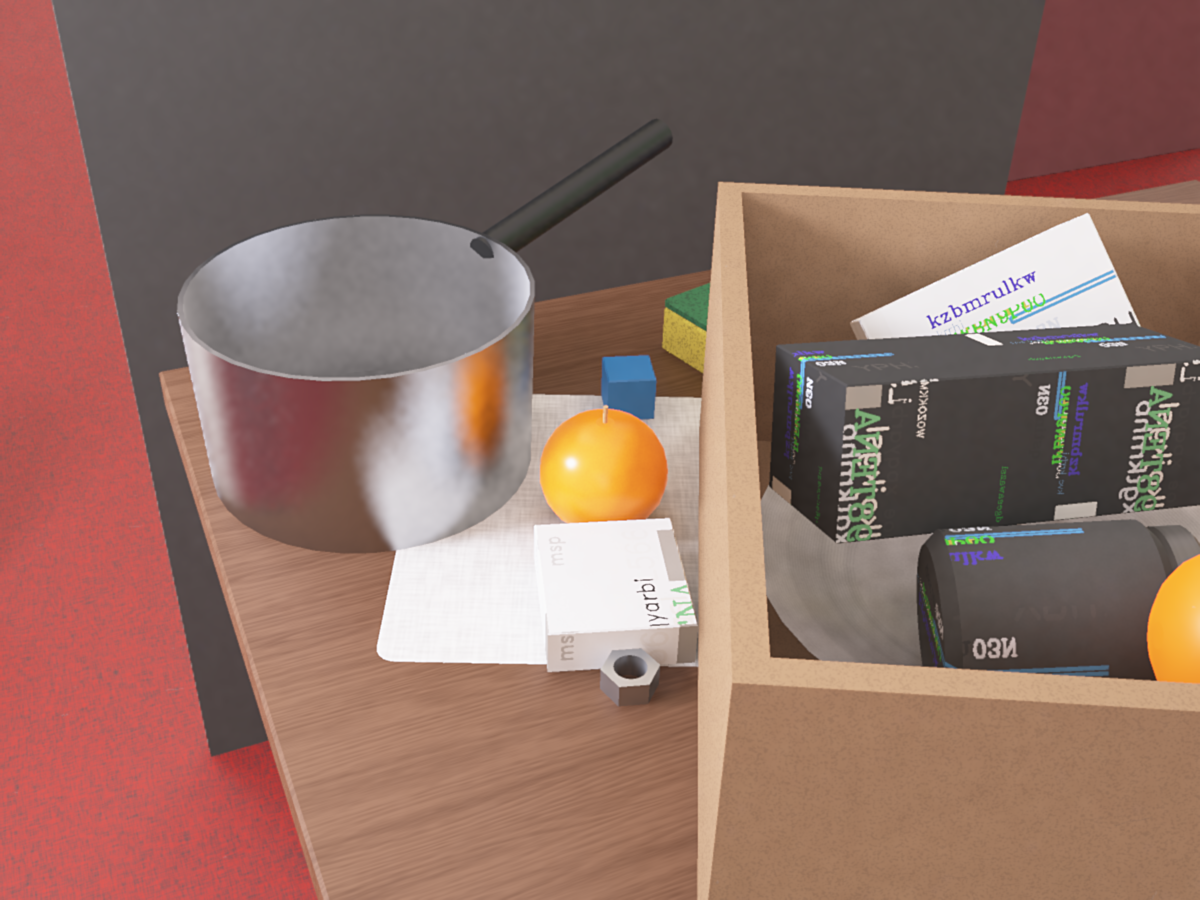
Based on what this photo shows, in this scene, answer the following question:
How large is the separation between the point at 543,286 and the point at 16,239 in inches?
62.32

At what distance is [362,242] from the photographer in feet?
2.75

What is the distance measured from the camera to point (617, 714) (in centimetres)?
64.1

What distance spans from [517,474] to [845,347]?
24.8 centimetres

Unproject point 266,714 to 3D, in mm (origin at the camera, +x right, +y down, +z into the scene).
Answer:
(-161, 128, 638)

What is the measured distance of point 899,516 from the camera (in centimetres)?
56.7

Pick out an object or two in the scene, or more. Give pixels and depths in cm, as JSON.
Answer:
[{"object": "box", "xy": [613, 593], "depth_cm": 67.3}, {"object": "pot", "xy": [376, 321], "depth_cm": 87.0}]

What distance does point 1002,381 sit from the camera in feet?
1.84

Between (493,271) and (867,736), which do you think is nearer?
(867,736)

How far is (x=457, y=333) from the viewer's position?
86.2 centimetres

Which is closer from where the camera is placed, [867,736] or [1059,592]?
[867,736]

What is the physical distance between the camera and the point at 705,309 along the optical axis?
897 mm

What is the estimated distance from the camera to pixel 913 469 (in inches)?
22.10

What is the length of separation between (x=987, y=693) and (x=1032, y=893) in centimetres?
10.0

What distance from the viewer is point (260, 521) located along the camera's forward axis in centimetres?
74.1

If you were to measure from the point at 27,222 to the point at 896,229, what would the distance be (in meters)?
2.20

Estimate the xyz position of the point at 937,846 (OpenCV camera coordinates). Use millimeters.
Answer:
(117, 138, 459)

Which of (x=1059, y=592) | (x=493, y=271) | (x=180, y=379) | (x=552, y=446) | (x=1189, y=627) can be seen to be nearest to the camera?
(x=1189, y=627)
